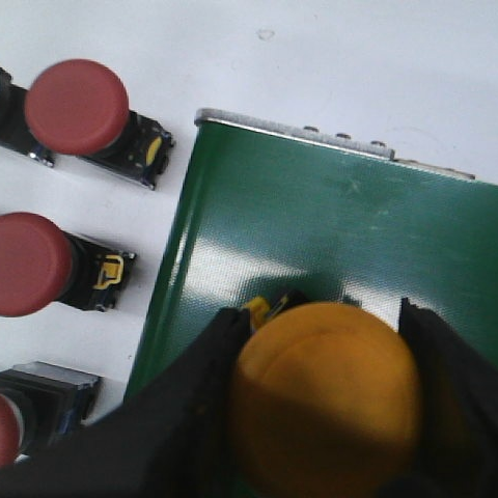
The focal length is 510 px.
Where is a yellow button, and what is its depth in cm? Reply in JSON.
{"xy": [326, 400], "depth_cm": 9.7}
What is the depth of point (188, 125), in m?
0.270
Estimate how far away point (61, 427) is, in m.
0.222
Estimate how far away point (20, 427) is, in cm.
18.8
